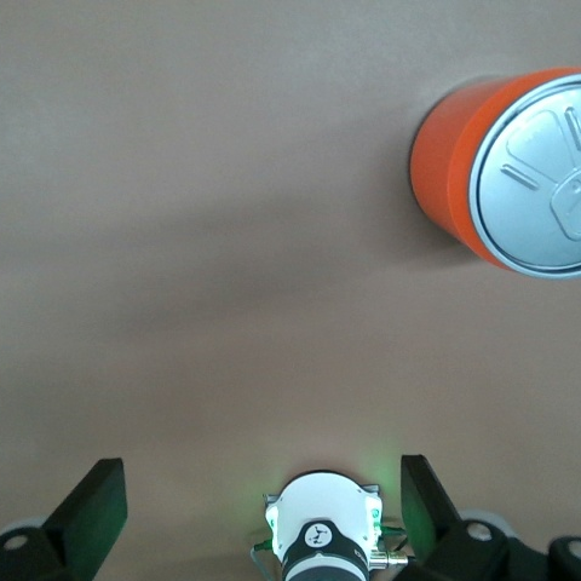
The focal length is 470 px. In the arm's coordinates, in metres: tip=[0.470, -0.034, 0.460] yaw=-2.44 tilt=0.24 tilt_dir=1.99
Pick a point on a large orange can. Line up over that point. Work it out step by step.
Large orange can: at (546, 168)
Going straight down, the gripper lands at: (305, 217)
Offset right in the image ~ 0.202 m
Offset up in the image ~ 0.077 m
Image right, in the arm's axes = (cos(yaw), sin(yaw)) = (cos(-2.44), sin(-2.44)) = (-0.764, -0.645)
Image up, in the arm's axes = (-sin(yaw), cos(yaw)) = (0.645, -0.764)
Move = offset right * image right + offset up * image up = 0.202 * (-0.764, -0.645) + 0.077 * (0.645, -0.764) = (-0.105, -0.189) m
Target = tip + move = (0.470, -0.034) + (-0.105, -0.189) = (0.365, -0.223) m
Length of the move = sqrt((-0.105)**2 + (-0.189)**2) = 0.216 m
Lined up before moving (within 0.02 m)? 0.216 >= 0.02, so no
